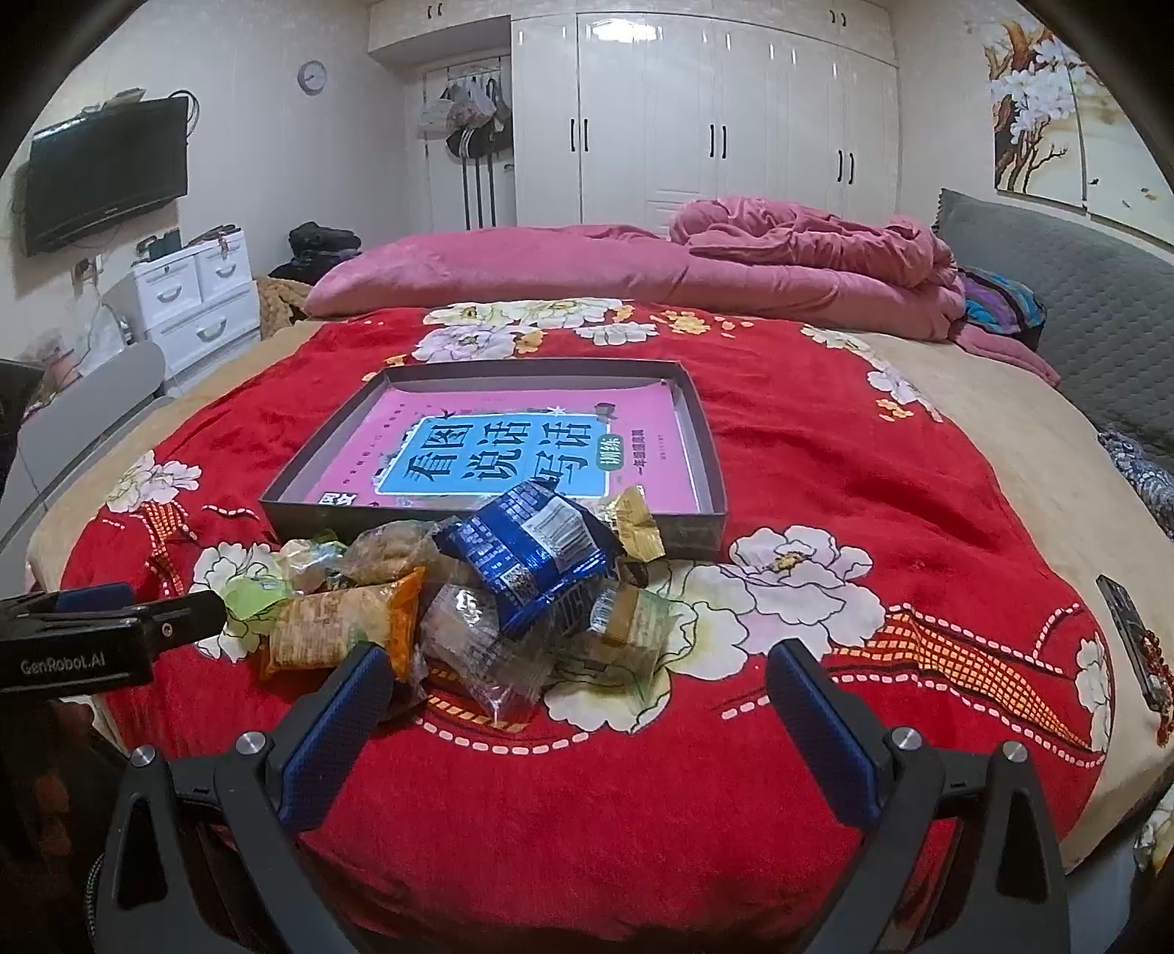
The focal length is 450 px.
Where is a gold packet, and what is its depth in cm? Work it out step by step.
Location: (635, 525)
Edge pixels: (615, 496), (648, 562)
Size in the image = √((648 - 615)² + (562 - 496)²) = 74 px
Real size ≈ 3.7 cm
Depth = focal length × real size / size in the image = 450 × 3.7 / 74 = 22.5 cm
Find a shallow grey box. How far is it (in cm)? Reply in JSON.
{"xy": [694, 412], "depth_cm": 34.9}
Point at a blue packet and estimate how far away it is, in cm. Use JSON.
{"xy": [525, 547], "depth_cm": 18.7}
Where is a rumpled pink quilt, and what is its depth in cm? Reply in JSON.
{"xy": [822, 250], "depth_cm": 72.3}
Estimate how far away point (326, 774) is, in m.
0.07
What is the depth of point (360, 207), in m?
2.13
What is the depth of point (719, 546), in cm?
25.0
